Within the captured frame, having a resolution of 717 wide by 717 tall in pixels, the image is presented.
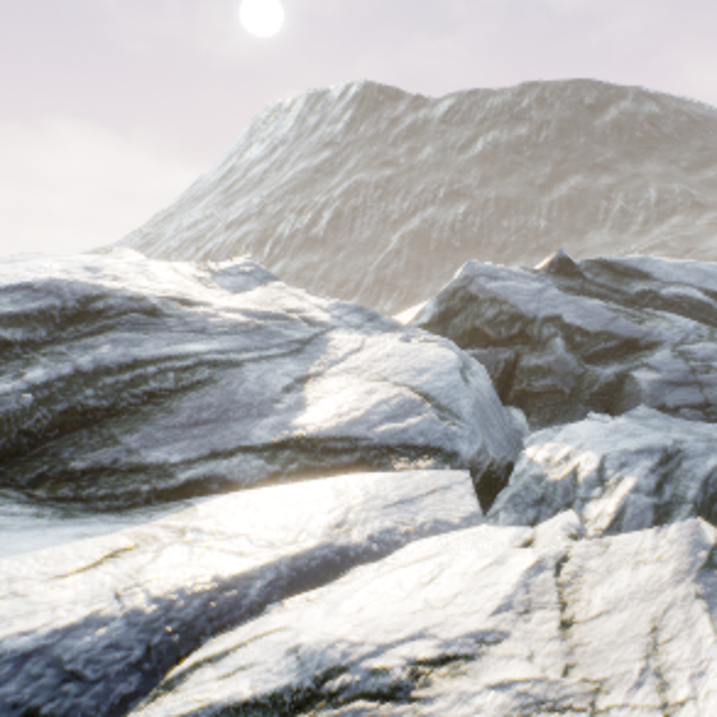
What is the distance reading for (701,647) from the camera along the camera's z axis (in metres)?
3.94

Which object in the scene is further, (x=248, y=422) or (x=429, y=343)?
(x=429, y=343)

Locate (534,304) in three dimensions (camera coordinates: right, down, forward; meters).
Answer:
(4.51, -1.38, 19.28)

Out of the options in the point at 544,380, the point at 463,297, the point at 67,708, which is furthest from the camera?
the point at 463,297

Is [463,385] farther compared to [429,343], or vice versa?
[429,343]

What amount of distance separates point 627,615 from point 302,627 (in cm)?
205

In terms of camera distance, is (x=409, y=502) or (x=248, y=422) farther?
(x=248, y=422)

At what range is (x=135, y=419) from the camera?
37.5 ft

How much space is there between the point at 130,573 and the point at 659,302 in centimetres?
1675

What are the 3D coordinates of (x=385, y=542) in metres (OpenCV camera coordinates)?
(0.30, 1.65, 7.46)

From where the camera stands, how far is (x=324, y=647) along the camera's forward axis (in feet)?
15.6

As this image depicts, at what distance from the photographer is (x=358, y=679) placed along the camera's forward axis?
4477 mm

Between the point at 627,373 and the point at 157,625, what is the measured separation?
13.0 m

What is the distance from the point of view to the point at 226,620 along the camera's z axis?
6.40m

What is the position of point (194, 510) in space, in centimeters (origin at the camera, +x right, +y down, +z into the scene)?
(-170, 159, 901)

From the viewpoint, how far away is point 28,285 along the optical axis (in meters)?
13.0

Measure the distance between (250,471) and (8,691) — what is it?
15.4ft

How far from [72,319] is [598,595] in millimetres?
10111

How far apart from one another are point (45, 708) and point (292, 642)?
1.74m

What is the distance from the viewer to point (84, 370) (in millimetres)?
11518

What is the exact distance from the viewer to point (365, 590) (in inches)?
226

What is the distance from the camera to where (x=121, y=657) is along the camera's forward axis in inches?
237

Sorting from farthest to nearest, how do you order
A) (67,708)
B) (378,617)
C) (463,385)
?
(463,385) → (67,708) → (378,617)
